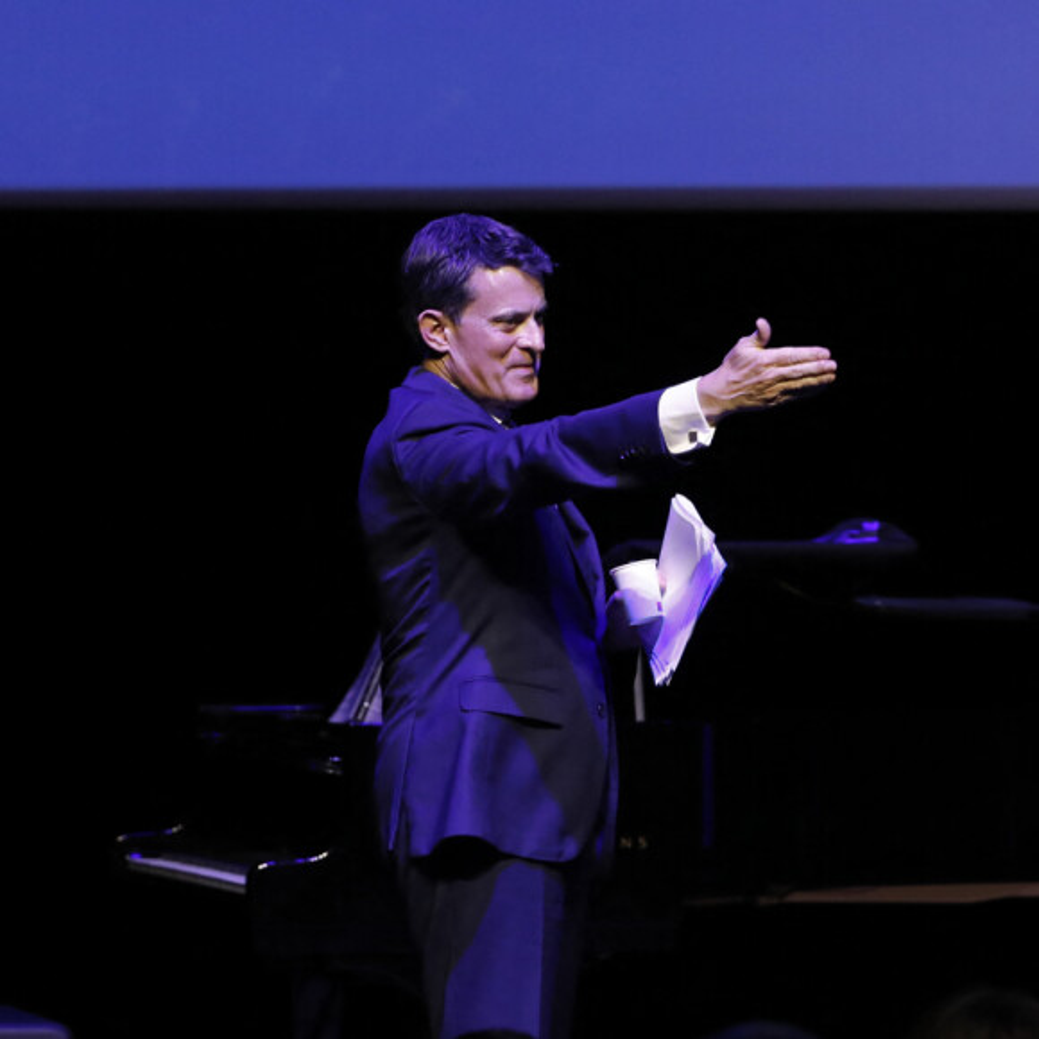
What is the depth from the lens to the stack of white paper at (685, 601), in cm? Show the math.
Opposite edges: (694, 506), (655, 684)
Real size across the view ≈ 25.7 cm
Apparent size = √((694 − 655)² + (684 − 506)²) = 182 px
Focal length ≈ 11560 px
Distance from the camera = focal length × real size ÷ apparent size = 11560 × 25.7 ÷ 182 = 1632.4 cm
